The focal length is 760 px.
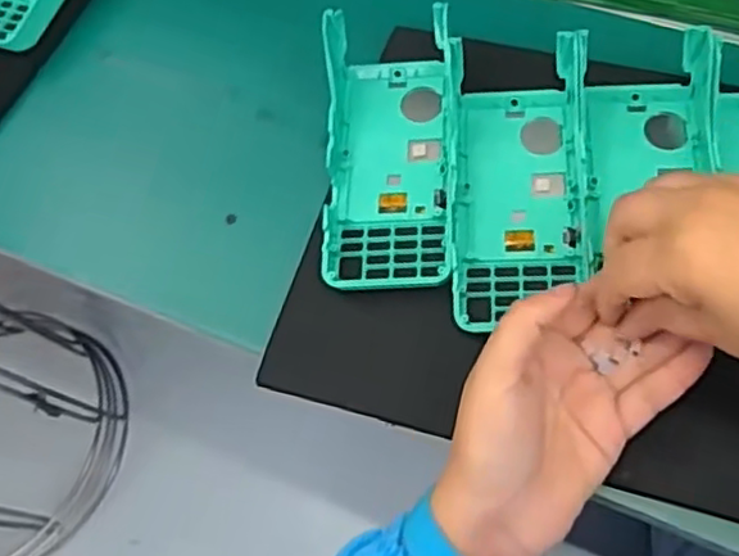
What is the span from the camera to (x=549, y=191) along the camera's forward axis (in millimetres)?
439

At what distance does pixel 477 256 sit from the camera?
43.4 centimetres

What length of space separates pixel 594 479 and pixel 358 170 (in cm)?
21.8

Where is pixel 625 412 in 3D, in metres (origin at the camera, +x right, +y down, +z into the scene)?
(0.125, 0.062, 0.369)

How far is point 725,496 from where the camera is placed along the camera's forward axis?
38.5 centimetres

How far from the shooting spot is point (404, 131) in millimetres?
470

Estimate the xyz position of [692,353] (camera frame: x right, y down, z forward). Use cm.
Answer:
(15.4, 3.4, 35.6)

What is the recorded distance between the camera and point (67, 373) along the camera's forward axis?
137.9cm

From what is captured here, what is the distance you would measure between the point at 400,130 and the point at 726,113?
20.3 centimetres

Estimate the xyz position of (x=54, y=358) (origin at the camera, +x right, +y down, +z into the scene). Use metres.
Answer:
(-0.500, 0.113, 1.368)

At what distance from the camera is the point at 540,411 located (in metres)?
0.362

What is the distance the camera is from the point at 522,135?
0.455m

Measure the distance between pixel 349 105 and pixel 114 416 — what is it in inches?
33.52

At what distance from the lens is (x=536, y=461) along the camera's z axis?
0.352 m

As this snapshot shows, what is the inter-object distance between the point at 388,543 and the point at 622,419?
0.397ft

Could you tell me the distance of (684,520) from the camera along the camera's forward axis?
38.7 cm
